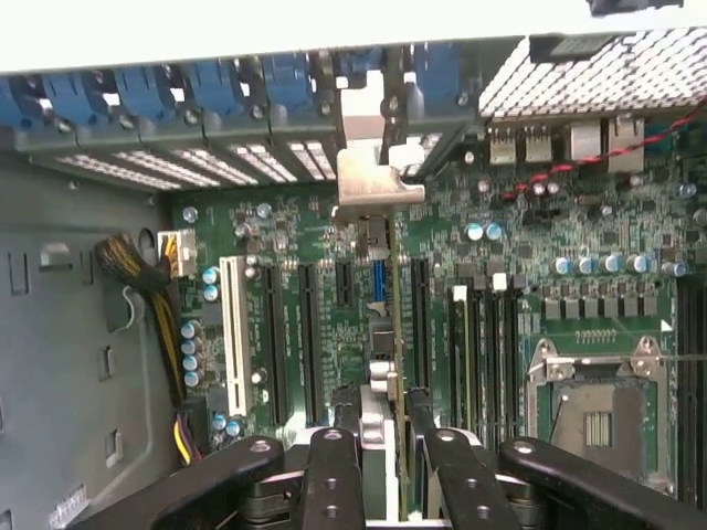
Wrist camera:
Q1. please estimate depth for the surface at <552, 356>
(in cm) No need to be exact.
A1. 24 cm

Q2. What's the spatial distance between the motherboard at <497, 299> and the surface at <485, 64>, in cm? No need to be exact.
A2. 13 cm

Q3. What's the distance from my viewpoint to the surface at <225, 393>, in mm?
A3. 243 mm

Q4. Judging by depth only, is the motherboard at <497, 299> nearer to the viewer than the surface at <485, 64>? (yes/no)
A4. no

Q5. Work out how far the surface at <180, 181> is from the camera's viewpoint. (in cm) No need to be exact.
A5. 21 cm

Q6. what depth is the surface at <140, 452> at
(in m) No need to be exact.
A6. 0.21 m

